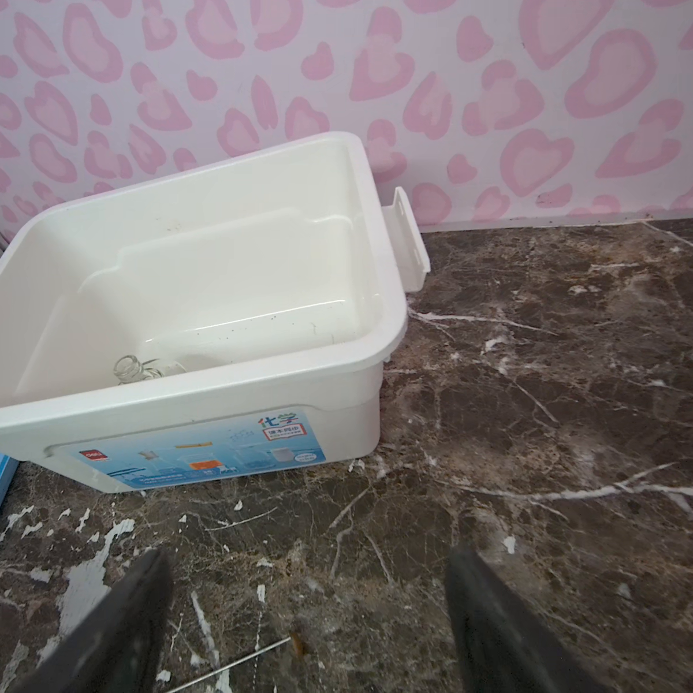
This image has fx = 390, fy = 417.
(1) To withdraw sideways from the white storage box at <244, 268>, should the gripper move to the left or to the right?
Solution: right
(2) Say right or left: where are the gripper jaws relative to the blue sticker in the photo?
Solution: right
(3) Which vertical direction in the image is the white storage box at <244, 268> from the blue sticker? Answer up or down.
Solution: up
(4) moving the gripper 4 in forward: do the fingertips end up past the blue sticker?
Solution: no
